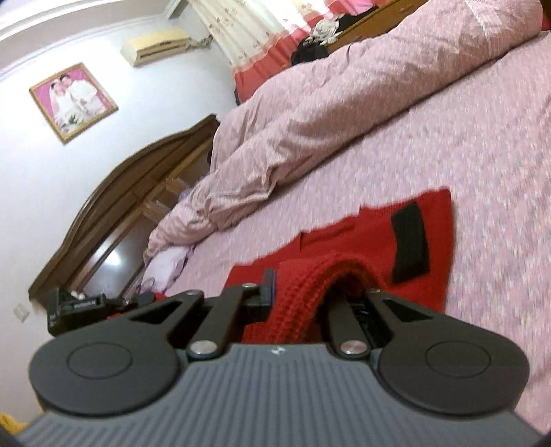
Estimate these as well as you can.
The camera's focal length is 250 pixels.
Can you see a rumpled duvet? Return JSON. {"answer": true}
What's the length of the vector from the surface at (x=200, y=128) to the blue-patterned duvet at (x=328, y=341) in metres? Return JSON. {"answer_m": null}
